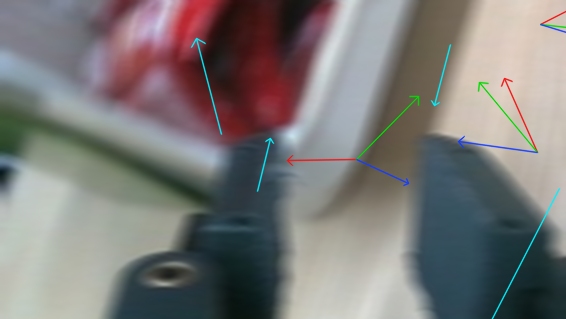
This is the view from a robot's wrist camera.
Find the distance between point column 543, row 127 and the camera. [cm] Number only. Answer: 14.2
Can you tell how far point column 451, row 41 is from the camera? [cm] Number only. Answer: 17.7
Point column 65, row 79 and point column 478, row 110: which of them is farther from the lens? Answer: point column 65, row 79
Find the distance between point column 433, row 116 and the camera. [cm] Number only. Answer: 17.1
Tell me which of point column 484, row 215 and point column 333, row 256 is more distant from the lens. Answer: point column 333, row 256
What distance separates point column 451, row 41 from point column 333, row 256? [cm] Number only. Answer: 7.5
